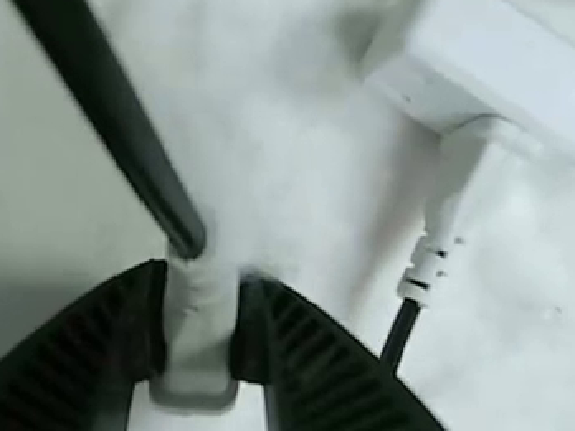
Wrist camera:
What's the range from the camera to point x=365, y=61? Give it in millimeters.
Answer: Point x=365, y=61 appears at a camera distance of 161 millimeters.
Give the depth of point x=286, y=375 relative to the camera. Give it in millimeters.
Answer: Relative to the camera, point x=286, y=375 sits at a depth of 109 millimeters.
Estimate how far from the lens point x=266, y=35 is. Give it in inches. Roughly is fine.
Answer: The depth of point x=266, y=35 is 6 inches.
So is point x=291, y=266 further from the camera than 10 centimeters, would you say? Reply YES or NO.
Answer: YES
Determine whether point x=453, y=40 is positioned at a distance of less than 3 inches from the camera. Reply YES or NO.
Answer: NO
